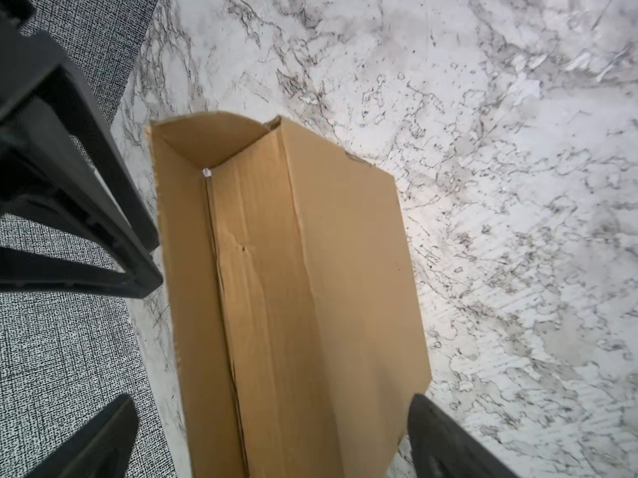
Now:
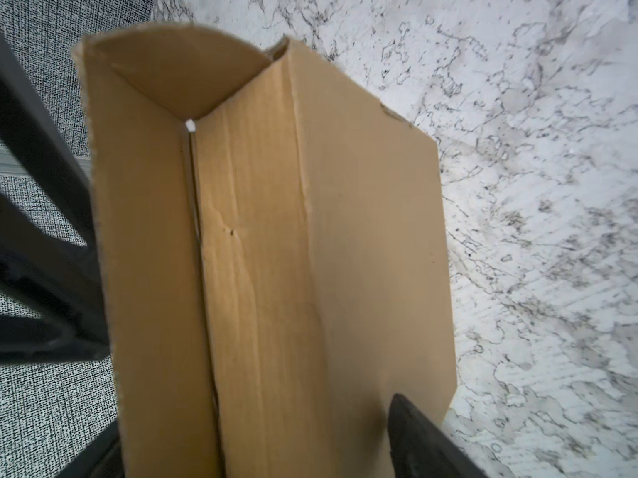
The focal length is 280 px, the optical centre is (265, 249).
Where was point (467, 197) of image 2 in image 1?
[429, 220]
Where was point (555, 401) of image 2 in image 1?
[495, 385]
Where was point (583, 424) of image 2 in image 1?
[515, 402]
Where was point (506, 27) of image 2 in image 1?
[457, 90]
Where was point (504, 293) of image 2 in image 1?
[457, 298]
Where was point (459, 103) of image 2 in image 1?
[423, 144]
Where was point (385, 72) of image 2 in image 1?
[365, 113]
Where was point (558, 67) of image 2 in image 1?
[494, 125]
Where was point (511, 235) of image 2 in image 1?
[462, 251]
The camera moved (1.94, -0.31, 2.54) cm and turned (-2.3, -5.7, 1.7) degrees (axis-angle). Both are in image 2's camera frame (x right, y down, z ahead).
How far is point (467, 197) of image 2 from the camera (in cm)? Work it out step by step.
Same point in image 1: (429, 220)
Lens distortion: small
Corrected for the turn = (429, 220) rotated by (2.3, 5.7, -1.7) degrees = (469, 201)
Disparity in y = 201 - 197 = 4 px, too small to triangulate
Estimated depth ≈ 17.0 cm
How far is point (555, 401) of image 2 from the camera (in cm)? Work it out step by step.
Same point in image 1: (495, 385)
Lens distortion: small, but non-square pixels can throw off triangulation
Estimated depth ≈ 14.9 cm
